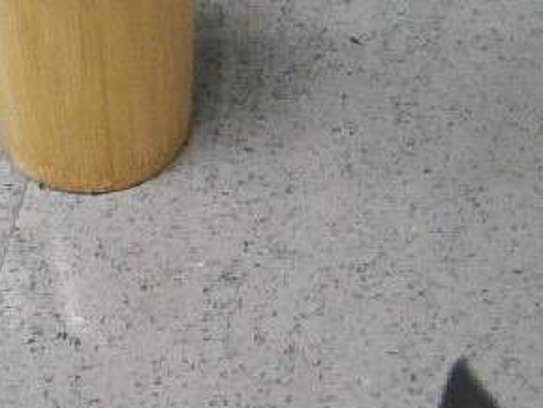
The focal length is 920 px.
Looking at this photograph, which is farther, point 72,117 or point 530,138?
point 530,138

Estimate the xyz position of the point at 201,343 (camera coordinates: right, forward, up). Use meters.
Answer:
(-0.024, 0.320, -0.048)

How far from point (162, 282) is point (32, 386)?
5.9cm

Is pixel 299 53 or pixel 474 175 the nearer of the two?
pixel 474 175

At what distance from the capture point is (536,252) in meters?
0.354

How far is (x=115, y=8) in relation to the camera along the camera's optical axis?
0.283 meters

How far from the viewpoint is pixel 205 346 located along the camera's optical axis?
0.319 m

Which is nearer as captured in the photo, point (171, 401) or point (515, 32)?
point (171, 401)

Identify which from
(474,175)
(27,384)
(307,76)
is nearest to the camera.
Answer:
(27,384)

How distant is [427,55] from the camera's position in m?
0.411

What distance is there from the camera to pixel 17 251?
335 mm

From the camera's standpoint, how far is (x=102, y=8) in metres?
0.281

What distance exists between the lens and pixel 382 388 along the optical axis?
1.038 ft

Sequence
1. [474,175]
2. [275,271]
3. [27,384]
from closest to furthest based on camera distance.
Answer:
[27,384] < [275,271] < [474,175]

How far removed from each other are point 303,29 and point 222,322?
0.153 meters

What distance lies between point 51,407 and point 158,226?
81 millimetres

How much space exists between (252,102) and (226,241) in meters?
0.071

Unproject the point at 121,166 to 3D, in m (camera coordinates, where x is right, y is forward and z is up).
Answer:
(-0.056, 0.343, 0.014)

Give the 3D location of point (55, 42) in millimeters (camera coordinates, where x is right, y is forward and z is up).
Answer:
(-68, 288, 51)

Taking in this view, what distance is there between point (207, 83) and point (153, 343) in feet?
0.409

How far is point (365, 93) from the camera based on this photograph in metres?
0.396

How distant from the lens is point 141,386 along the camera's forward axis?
0.308 metres

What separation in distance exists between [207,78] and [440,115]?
9.7cm
